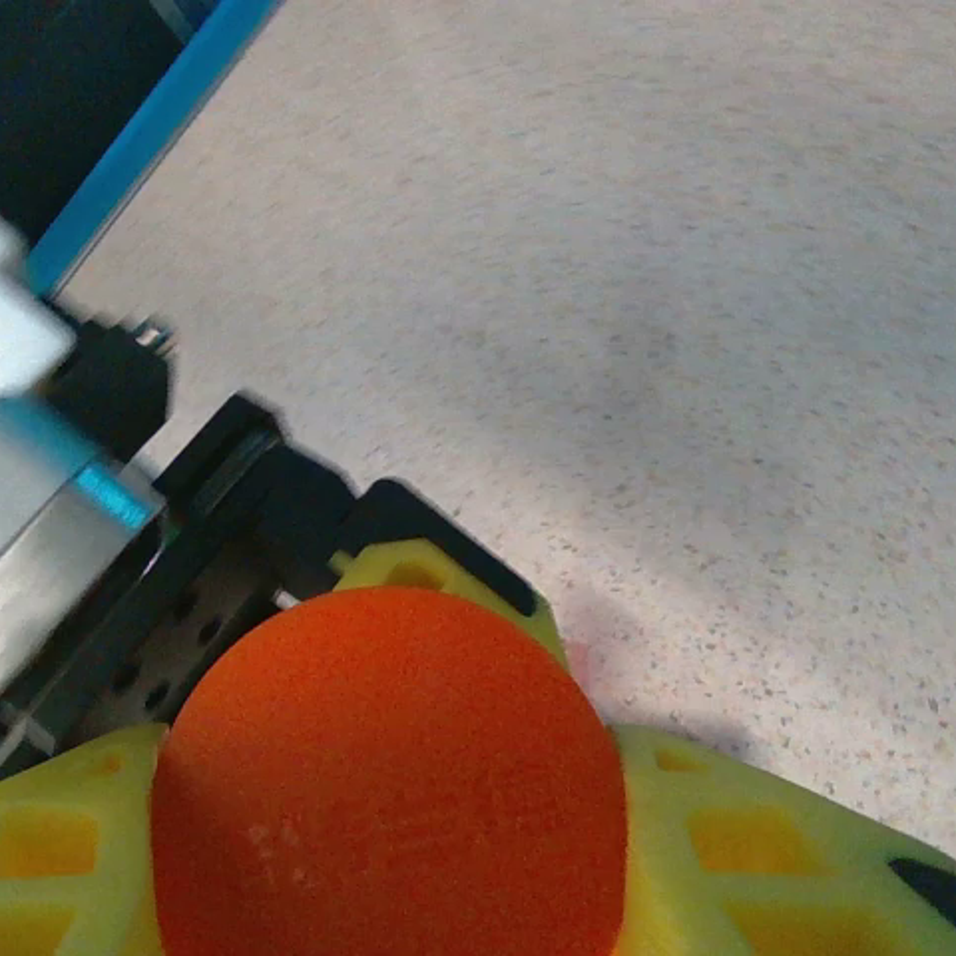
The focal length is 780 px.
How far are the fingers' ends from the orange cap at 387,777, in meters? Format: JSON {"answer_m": 0.024}
